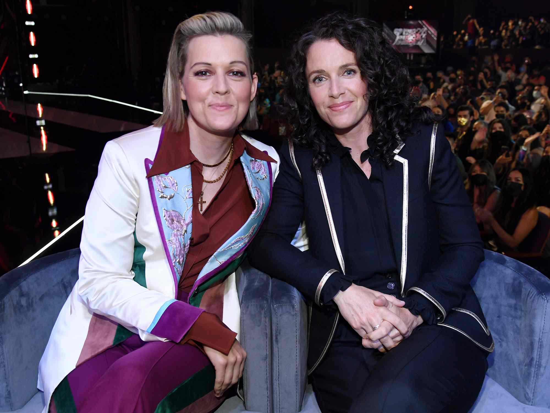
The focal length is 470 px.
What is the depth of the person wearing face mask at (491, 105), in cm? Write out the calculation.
Edges: (479, 117), (508, 92)
Physical size ≈ 26.1 cm
Size in pixels = sqrt((508 - 479)^2 + (117 - 92)^2) = 38 px
Depth = focal length * physical size / size in pixels = 470 * 26.1 / 38 = 322.8 cm
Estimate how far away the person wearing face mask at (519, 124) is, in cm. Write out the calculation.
Edges: (516, 113), (516, 134)
Physical size ≈ 14.2 cm
Size in pixels = 134 - 113 = 21 px
Depth = focal length * physical size / size in pixels = 470 * 14.2 / 21 = 317.8 cm
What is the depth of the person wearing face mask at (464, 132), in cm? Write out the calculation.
Edges: (465, 105), (463, 160)
Physical size ≈ 39.5 cm
Size in pixels = sqrt((465 - 463)^2 + (160 - 105)^2) = 55 px
Depth = focal length * physical size / size in pixels = 470 * 39.5 / 55 = 337.5 cm
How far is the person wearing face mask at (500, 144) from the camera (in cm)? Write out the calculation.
Edges: (496, 118), (493, 164)
Physical size ≈ 31.8 cm
Size in pixels = sqrt((496 - 493)^2 + (164 - 118)^2) = 46 px
Depth = focal length * physical size / size in pixels = 470 * 31.8 / 46 = 324.9 cm
